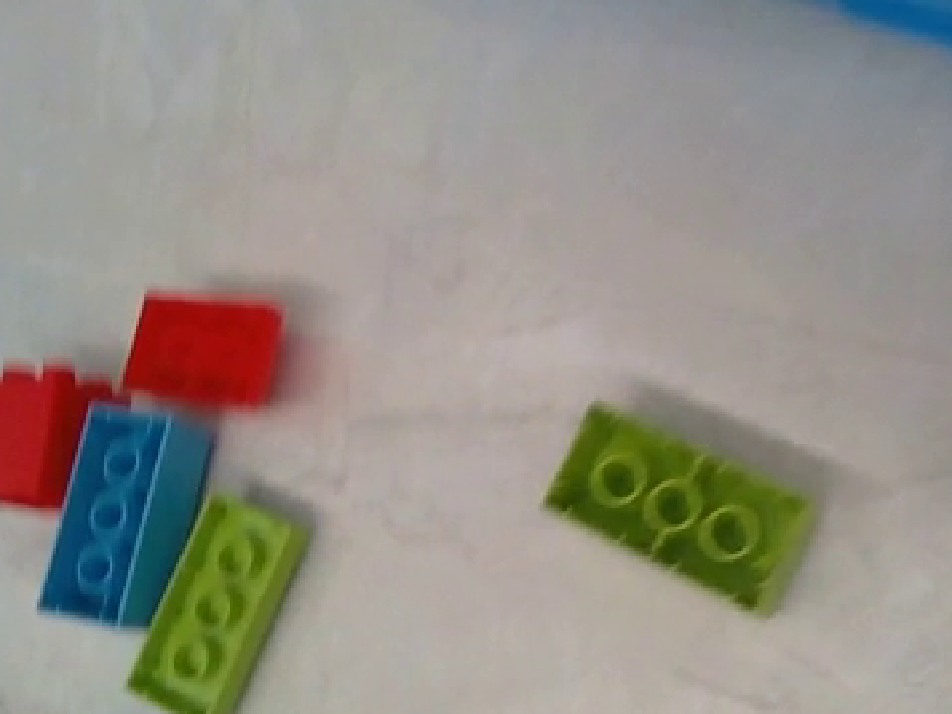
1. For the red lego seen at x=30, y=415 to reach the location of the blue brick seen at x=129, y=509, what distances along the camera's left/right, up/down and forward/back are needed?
1.3 inches right; 1.1 inches down; 0.2 inches back
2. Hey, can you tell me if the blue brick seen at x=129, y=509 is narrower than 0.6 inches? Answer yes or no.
no
